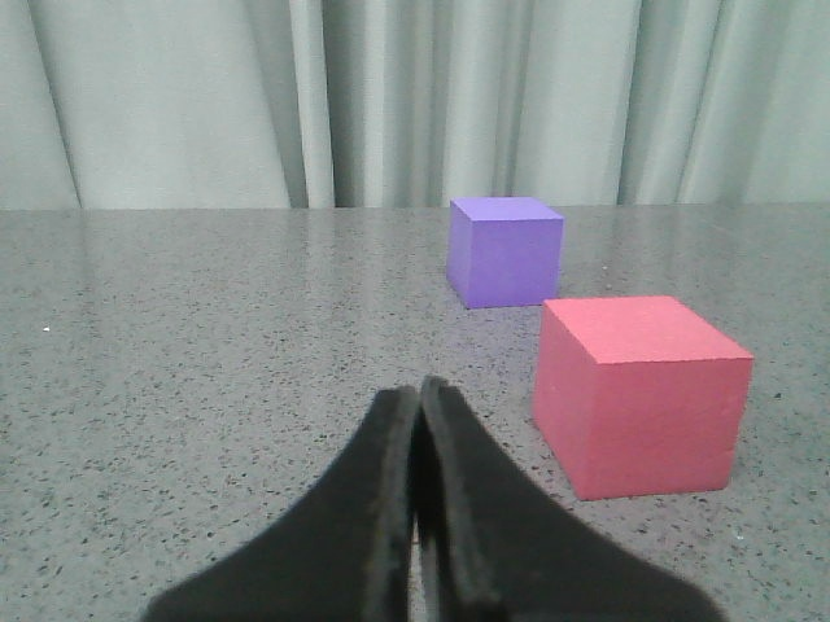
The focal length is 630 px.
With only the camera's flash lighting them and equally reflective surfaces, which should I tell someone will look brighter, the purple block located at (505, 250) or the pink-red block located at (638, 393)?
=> The pink-red block
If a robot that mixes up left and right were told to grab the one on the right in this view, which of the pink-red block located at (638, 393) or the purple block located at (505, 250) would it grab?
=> The purple block
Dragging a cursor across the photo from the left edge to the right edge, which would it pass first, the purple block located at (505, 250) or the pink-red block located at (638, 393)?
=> The purple block
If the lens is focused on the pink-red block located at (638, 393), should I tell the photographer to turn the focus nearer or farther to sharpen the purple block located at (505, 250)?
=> Farther
